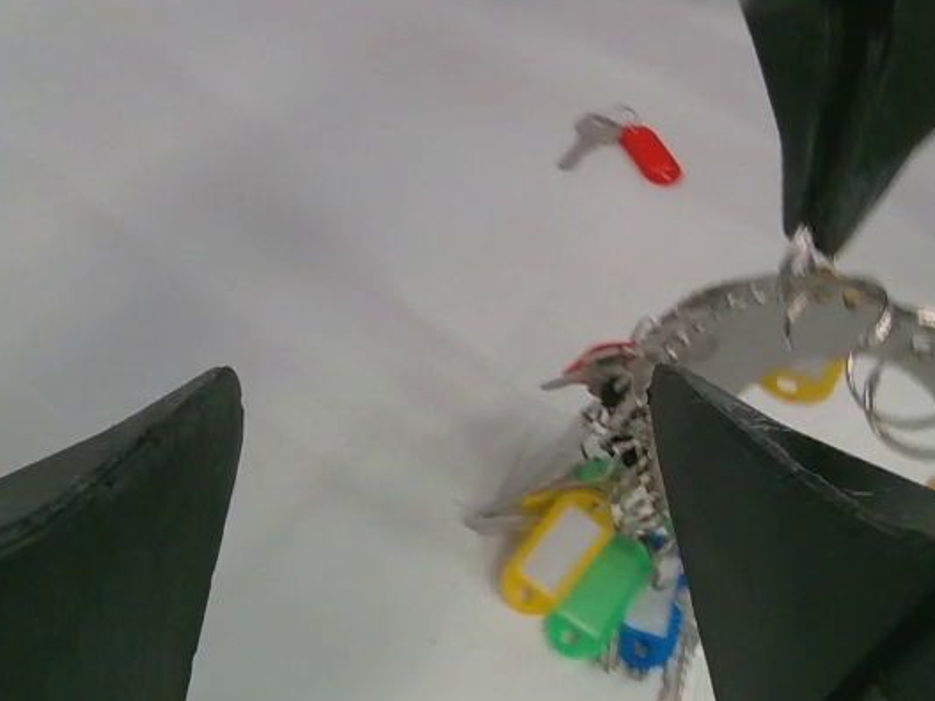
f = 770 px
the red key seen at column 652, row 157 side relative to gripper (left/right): right
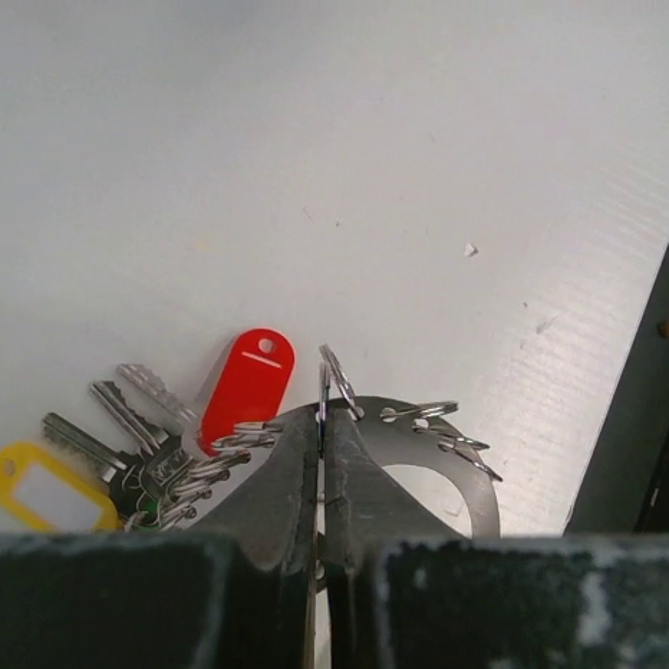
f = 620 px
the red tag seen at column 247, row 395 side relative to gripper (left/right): left
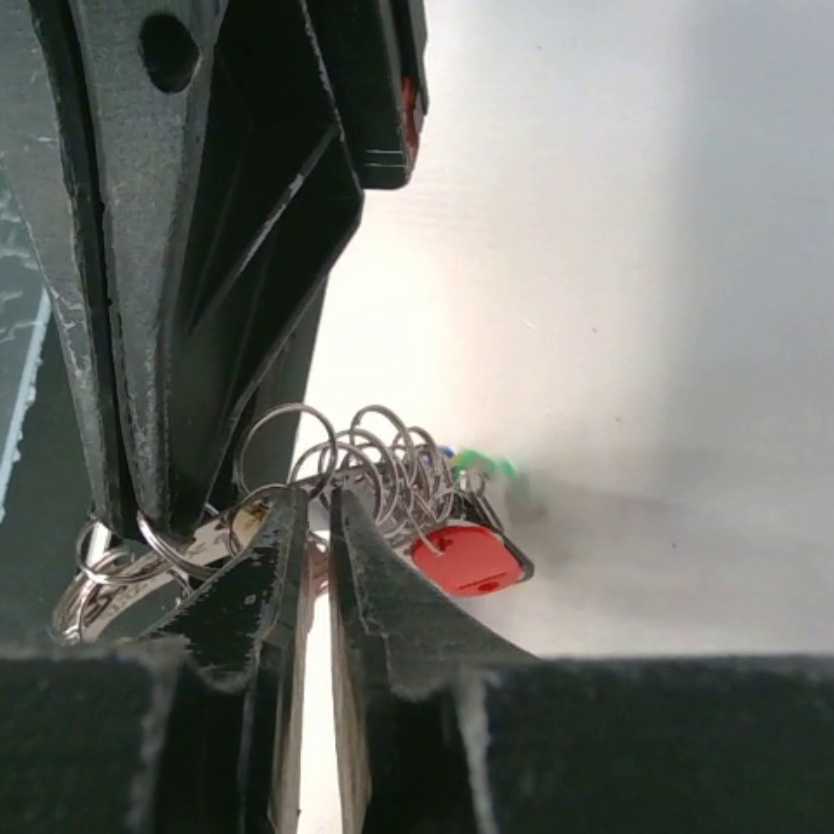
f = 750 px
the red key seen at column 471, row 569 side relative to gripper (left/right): right
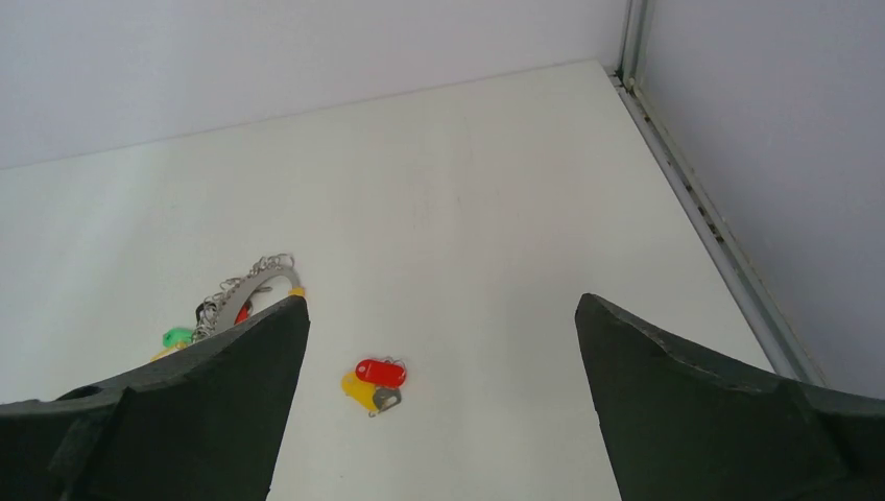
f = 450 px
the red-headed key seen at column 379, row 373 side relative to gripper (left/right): left
